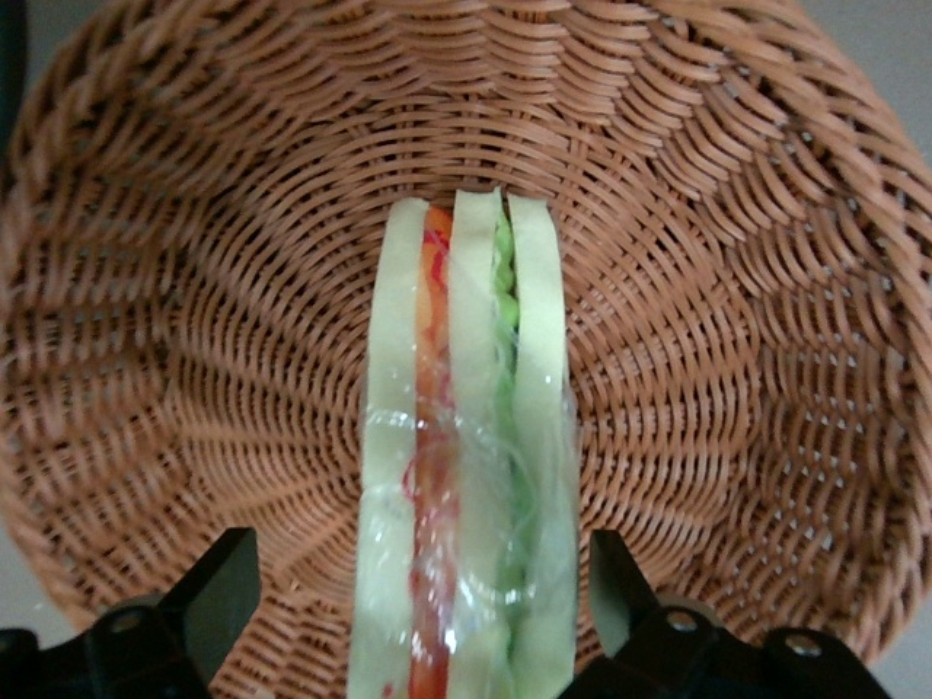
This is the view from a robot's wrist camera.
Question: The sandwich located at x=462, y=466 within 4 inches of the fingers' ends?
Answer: yes

